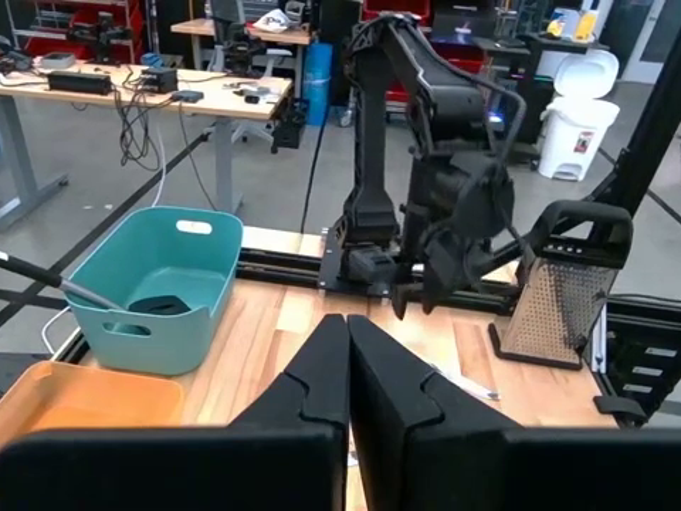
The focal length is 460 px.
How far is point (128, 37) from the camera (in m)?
2.508
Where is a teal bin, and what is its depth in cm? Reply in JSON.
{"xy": [169, 253], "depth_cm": 80.3}
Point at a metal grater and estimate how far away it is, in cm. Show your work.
Location: (573, 270)
Edges: (522, 268), (604, 300)
Span in the image = √((604 − 522)² + (300 − 268)²) = 88 px
Real span ≈ 12.1 cm
Depth = focal length × real span ÷ span in the image = 460 × 12.1 ÷ 88 = 63.2 cm
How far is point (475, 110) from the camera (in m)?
0.476
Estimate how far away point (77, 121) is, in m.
4.106
